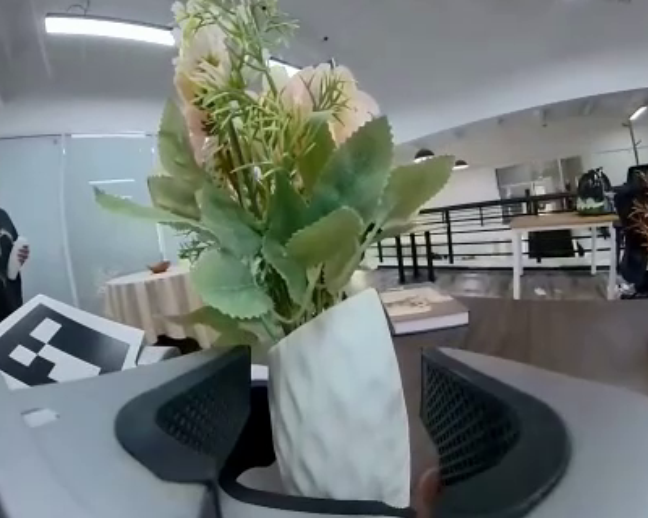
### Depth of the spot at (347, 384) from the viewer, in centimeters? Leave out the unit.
9.7

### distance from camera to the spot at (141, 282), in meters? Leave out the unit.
1.680

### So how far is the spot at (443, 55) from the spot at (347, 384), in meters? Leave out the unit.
4.186

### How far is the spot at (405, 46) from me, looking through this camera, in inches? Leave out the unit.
108.9

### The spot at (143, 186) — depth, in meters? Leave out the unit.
2.496

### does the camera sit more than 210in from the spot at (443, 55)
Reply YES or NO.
NO

